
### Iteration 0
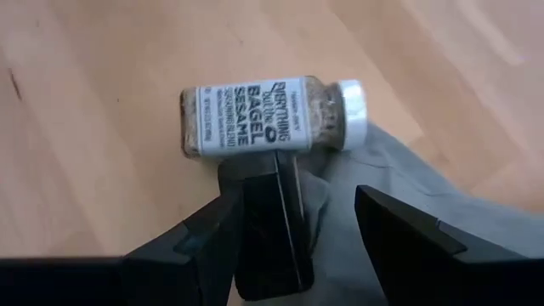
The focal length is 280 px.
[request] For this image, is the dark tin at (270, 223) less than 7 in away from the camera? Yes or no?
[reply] Yes
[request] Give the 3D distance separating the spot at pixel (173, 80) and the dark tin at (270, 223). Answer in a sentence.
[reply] I'd say 5.8 in.
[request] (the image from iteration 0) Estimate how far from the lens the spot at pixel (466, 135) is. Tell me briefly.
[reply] Around 7.6 in.

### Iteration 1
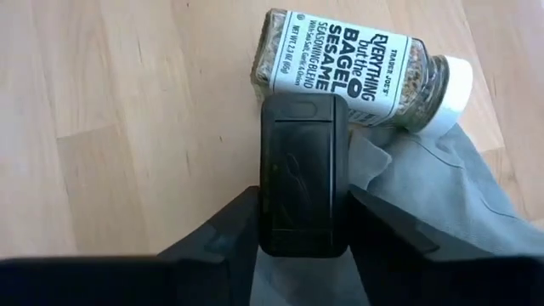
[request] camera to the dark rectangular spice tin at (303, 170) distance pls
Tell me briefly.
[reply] Roughly 3.7 in.
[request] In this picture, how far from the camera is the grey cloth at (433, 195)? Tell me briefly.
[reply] Maybe 4.9 in.
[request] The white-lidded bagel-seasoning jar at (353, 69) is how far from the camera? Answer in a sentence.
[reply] I'd say 5.3 in.
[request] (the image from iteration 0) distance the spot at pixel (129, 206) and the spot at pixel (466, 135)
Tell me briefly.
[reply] Straight line: 9.6 in.
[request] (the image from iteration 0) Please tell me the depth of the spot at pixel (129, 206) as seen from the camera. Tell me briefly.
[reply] 7.6 in from the camera.

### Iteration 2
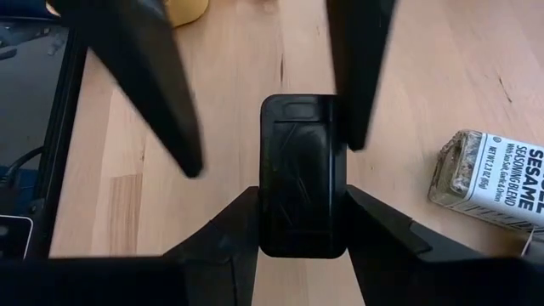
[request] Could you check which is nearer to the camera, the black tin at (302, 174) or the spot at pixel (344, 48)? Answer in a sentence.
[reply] Pretty sure it's the spot at pixel (344, 48).
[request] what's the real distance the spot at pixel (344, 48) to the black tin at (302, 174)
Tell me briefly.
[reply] 1.7 in

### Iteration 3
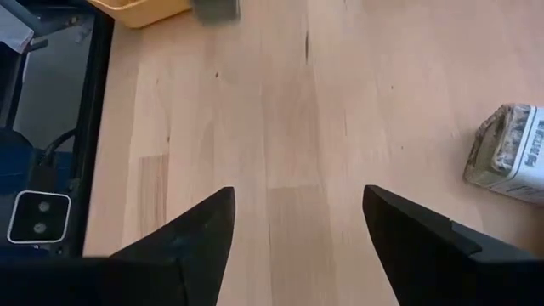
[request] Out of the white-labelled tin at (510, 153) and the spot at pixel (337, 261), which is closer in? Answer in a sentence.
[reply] The nearer one is the white-labelled tin at (510, 153).
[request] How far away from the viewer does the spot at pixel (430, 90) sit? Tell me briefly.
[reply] About 8.0 in.

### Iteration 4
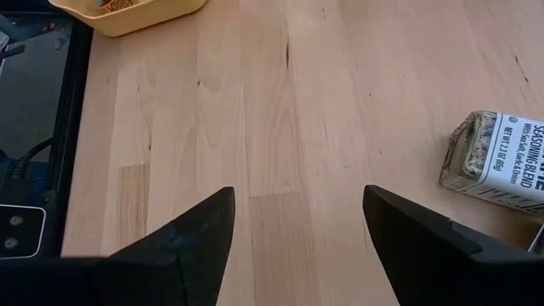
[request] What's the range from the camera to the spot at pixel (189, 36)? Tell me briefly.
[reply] Around 11.3 in.
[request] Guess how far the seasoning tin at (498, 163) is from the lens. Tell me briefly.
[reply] 5.7 in from the camera.
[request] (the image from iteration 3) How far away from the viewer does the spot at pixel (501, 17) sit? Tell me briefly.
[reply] Maybe 7.9 in.

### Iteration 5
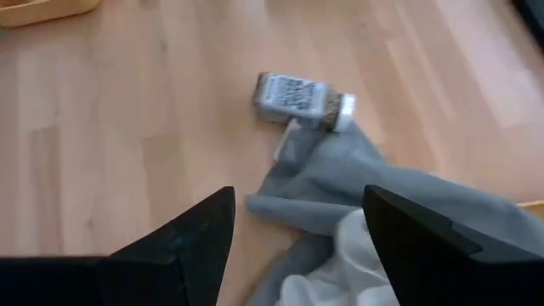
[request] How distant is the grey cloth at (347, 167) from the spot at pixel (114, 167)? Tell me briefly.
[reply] About 10.1 in apart.
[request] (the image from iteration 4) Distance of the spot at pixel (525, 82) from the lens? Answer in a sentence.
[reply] The depth is 7.5 in.
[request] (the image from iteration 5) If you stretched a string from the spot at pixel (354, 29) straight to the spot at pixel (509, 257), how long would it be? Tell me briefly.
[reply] Approximately 14.8 in.
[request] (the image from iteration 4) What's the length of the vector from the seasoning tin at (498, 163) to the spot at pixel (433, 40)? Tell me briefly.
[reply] Roughly 4.7 in.
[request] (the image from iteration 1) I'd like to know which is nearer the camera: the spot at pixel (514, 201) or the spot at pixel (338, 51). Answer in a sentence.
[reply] The spot at pixel (338, 51) is nearer the lens.
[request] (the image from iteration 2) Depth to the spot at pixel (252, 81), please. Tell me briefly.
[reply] 10.2 in.
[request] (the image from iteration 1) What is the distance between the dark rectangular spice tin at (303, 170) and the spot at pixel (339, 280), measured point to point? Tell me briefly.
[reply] Estimated: 2.6 in.
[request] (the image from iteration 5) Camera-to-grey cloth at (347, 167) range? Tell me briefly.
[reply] Depth: 9.6 in.
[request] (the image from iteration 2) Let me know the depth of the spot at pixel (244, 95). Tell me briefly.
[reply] Maybe 10.1 in.
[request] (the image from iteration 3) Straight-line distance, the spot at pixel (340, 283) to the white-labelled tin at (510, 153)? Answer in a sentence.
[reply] The distance is about 5.0 in.
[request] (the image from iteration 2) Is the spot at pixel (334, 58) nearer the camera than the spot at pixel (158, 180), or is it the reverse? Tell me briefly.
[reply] The spot at pixel (334, 58).
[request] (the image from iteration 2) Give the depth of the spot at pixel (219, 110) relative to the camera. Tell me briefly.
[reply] 10.1 in from the camera.
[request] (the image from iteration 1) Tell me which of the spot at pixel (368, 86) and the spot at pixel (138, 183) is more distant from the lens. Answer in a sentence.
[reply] The spot at pixel (138, 183) is deeper.
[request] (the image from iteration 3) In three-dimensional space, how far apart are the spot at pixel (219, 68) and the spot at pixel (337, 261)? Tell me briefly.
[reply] roughly 7.9 in
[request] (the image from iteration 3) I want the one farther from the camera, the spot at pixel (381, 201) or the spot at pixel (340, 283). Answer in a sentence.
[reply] I'd go with the spot at pixel (340, 283).
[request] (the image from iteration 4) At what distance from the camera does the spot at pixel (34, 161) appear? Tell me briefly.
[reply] Roughly 10.8 in.
